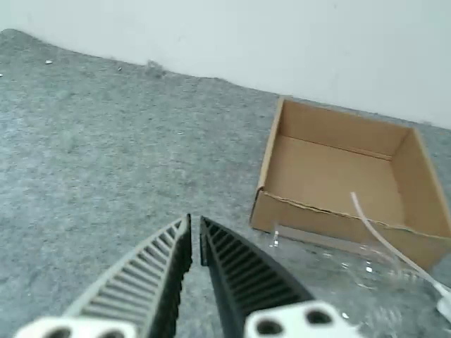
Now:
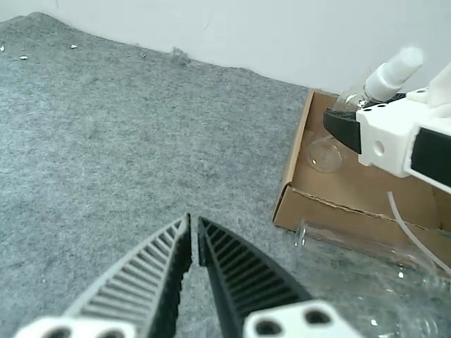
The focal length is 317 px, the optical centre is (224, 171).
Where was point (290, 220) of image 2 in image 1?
[265, 222]
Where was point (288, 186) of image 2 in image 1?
[261, 190]
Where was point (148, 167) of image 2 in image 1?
[127, 178]
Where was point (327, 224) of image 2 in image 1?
[299, 225]
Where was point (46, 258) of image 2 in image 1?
[29, 272]
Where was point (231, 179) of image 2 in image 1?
[208, 186]
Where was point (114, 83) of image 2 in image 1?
[91, 97]
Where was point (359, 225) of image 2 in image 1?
[327, 224]
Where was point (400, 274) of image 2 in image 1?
[368, 269]
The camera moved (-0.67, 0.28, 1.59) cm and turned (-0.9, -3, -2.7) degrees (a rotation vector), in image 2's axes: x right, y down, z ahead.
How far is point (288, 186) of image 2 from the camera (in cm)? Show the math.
Same point in image 1: (261, 190)
Lens distortion: small
Without the rotation = (261, 190) rotated by (0.9, 3, 2.7) degrees = (277, 187)
Disparity in x = 277 − 288 = -11 px
Pixels from centre = 277 − 224 = 53 px
Depth = (focal length × move right − pixels from centre × move ahead) / disparity = (317 × (-0.67) − 53 × 1.59) / (-11) = (-212.39 − 84.27) / (-11) = -296.66 / (-11) = 27.0 cm
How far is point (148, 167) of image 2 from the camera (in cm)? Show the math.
Same point in image 1: (127, 178)
Lens distortion: small
Without the rotation = (127, 178) rotated by (0.9, 3, 2.7) degrees = (145, 169)
Disparity in x = 145 − 148 = -3 px, too small to triangulate
Depth by eye ≈ 34.2 cm
